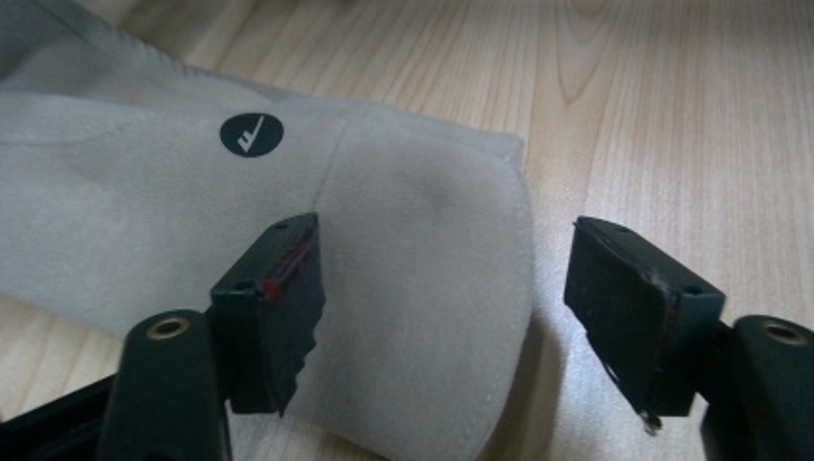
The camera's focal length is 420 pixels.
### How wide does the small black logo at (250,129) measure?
1.4 cm

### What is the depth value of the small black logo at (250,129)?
10.4 cm

